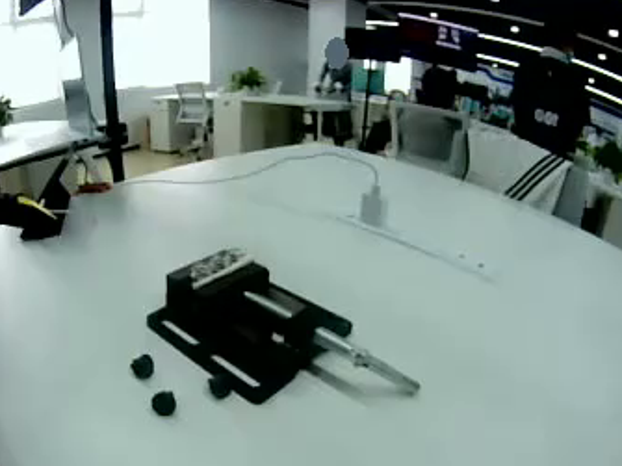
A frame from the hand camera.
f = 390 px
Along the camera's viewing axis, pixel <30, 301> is 14 in out.
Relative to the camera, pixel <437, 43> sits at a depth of 99 in.
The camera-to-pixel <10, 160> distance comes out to 26 in.
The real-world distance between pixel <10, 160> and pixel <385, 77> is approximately 150 in.
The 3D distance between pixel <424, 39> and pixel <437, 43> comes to 4 in.
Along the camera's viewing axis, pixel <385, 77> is 152 in out.
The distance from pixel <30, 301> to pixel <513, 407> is 20 in.
